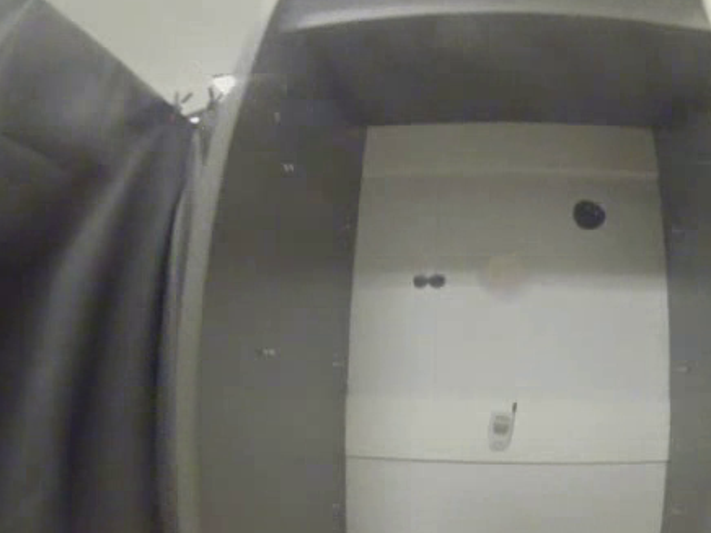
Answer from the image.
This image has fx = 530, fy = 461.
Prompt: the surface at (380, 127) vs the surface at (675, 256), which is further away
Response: Farther: the surface at (380, 127)

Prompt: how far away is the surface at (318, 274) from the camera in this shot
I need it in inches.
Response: Roughly 18.5 in.

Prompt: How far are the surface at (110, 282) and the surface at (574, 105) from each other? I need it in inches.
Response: Somewhere around 33.0 in.

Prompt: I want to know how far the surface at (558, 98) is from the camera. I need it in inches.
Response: About 19.5 in from the camera.

